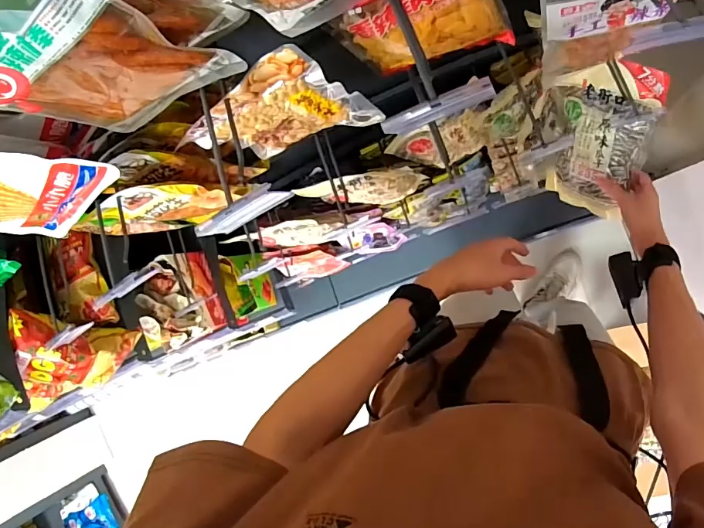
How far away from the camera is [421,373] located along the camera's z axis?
53.2cm

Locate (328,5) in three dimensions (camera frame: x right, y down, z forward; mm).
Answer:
(-26, -194, 322)

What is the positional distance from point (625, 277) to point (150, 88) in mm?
553

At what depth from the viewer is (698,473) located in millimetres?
256

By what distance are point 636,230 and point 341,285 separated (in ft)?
3.238

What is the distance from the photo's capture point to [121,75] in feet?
0.999

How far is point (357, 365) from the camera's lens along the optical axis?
0.450 meters

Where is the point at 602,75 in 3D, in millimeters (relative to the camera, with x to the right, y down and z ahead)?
(329, -278, 564)

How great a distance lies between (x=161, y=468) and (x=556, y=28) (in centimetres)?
50.9

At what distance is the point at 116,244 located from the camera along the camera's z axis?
0.805 m

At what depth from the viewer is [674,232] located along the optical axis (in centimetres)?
67.0

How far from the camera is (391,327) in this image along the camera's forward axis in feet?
1.562

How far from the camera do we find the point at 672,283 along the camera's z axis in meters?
0.450

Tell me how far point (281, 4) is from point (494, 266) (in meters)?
0.383

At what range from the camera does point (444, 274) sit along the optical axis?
527mm

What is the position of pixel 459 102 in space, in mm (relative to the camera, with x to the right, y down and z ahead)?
(69, -112, 310)
